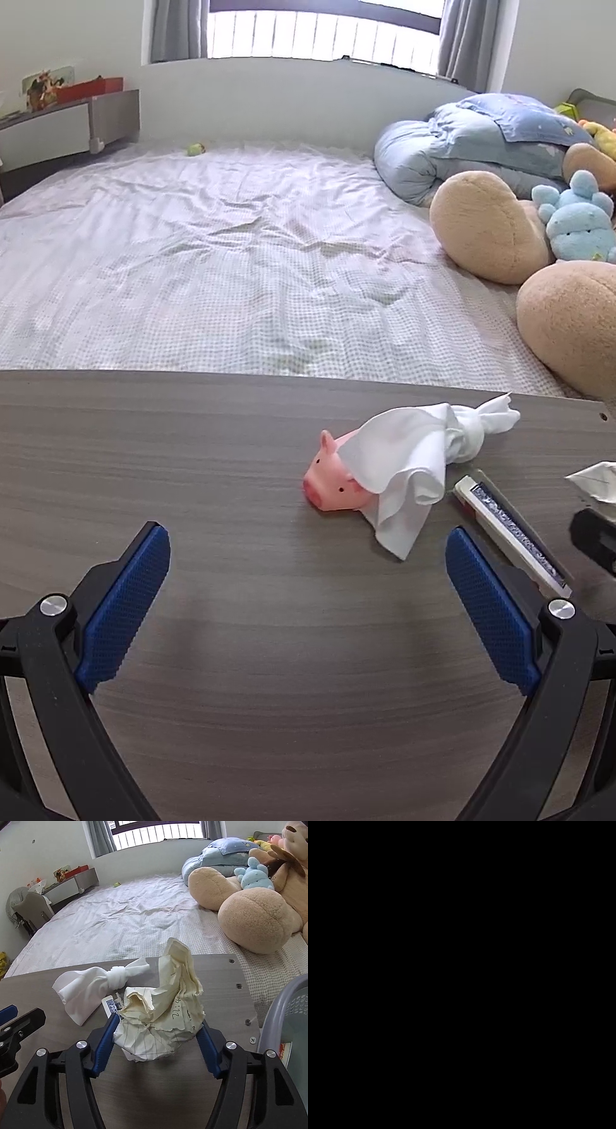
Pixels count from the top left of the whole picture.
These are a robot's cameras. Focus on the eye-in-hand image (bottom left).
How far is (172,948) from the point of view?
0.323ft

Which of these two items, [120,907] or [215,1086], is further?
[120,907]

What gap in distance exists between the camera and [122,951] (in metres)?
0.426

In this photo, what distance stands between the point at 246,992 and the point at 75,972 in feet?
0.710

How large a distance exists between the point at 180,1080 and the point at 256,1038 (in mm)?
92

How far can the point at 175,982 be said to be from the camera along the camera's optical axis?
0.093 m

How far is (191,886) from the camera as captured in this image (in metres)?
0.502

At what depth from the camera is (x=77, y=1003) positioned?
0.159m

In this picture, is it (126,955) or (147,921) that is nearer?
(126,955)

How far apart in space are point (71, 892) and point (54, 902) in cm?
26.2

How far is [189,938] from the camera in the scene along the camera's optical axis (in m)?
0.425

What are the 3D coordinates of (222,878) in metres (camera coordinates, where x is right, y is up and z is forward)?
(0.264, 0.383, 0.431)

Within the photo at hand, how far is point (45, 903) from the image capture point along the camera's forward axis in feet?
3.155

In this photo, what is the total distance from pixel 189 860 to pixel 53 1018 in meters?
1.363

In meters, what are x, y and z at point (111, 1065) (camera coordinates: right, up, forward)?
(-0.046, -0.096, 0.130)

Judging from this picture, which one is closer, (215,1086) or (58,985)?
(215,1086)

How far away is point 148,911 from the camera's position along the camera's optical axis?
1.962 feet

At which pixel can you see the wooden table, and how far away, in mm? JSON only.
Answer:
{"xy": [179, 1093], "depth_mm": 101}
